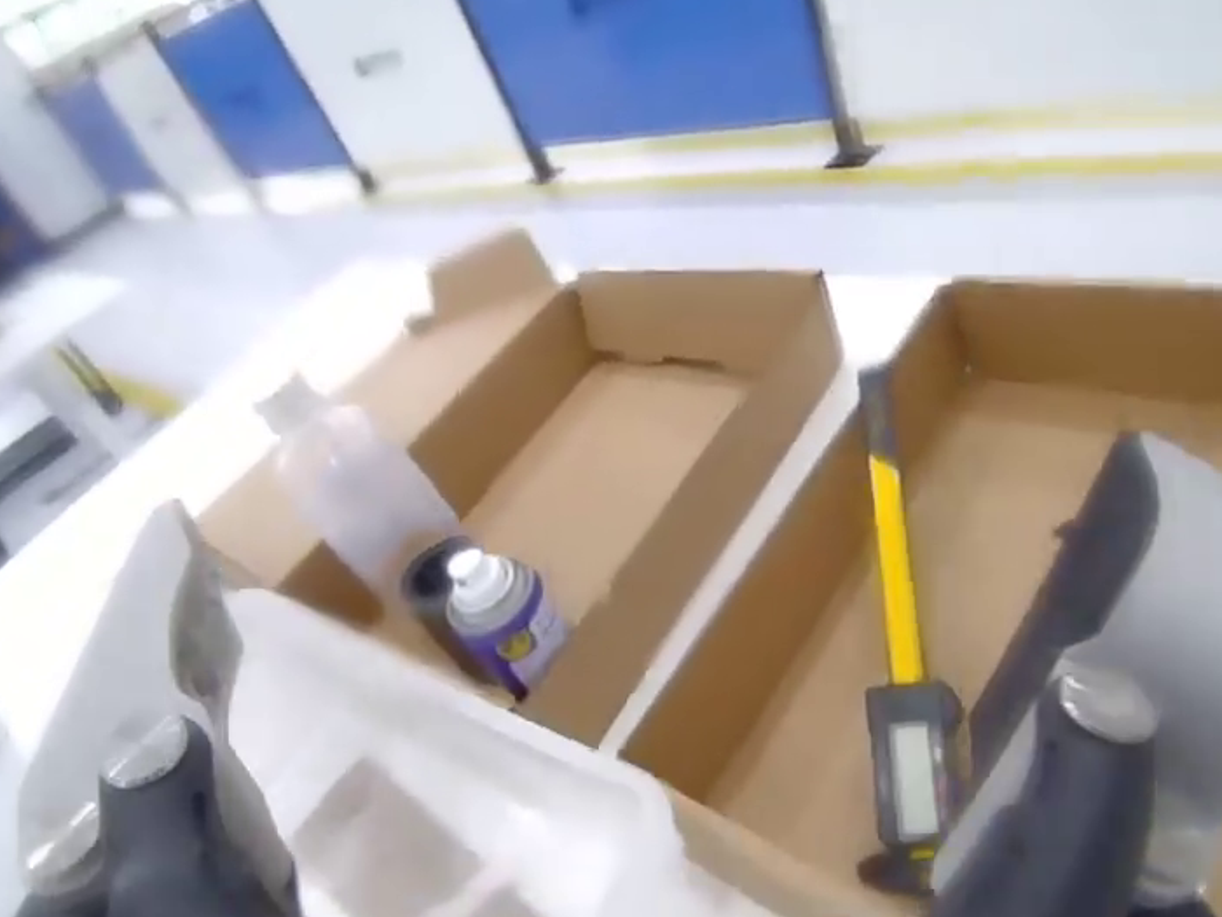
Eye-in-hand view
Prompt: Quick check: width of the bottle at 348,481? I need it in centimetres. Answer in a sentence.
Response: A gripper closing on the bottle at 348,481 needs an opening of about 6.0 centimetres.

